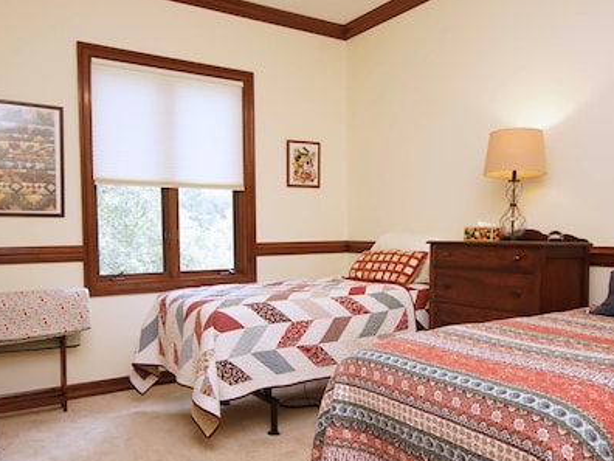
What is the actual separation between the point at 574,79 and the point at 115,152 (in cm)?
300

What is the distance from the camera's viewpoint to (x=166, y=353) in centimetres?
324

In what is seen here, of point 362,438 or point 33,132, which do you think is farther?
point 33,132

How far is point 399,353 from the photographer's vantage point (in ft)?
5.48

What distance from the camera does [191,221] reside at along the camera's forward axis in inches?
164

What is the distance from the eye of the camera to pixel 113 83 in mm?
3818

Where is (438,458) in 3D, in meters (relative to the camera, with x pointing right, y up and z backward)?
(0.35, -0.61, -1.40)

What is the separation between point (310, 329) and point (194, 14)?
2620mm

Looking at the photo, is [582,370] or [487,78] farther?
[487,78]

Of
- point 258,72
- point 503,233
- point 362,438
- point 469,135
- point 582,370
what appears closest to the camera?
point 582,370

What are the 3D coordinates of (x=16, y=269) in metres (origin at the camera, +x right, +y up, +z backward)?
(-1.88, -0.26, -3.46)

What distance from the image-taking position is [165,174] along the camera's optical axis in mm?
3973

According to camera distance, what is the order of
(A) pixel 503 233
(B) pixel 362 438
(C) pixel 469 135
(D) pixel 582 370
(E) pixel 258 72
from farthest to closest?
1. (E) pixel 258 72
2. (C) pixel 469 135
3. (A) pixel 503 233
4. (B) pixel 362 438
5. (D) pixel 582 370

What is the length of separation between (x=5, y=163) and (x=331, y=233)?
8.56 ft

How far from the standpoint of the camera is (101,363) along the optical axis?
12.2ft

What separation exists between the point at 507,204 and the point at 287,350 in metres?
1.74

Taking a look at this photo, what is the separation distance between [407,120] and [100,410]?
10.1 ft

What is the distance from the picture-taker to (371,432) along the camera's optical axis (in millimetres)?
1627

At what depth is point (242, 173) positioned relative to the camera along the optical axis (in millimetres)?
4334

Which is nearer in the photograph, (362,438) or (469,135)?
(362,438)

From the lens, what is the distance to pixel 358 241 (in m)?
4.80

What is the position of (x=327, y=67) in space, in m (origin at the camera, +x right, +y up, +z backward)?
(0.19, 1.45, -4.83)

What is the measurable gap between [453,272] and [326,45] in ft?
8.69
